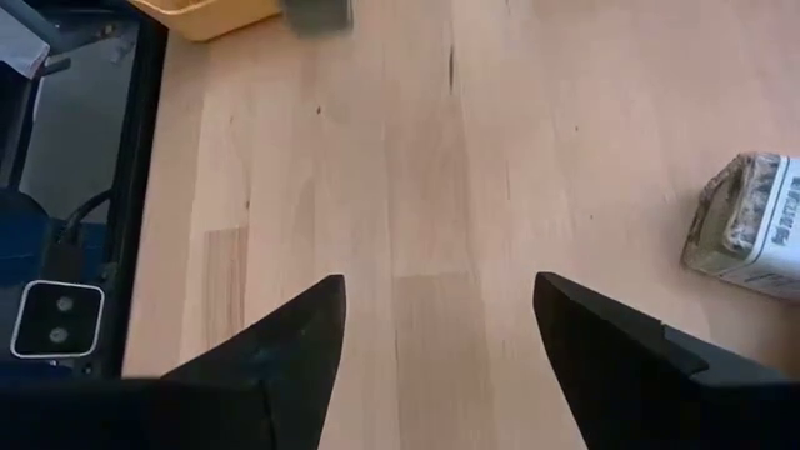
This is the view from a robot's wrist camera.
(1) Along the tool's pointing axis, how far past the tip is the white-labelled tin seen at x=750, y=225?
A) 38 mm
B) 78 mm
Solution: A
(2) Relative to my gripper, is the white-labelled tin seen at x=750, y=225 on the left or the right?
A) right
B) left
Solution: A
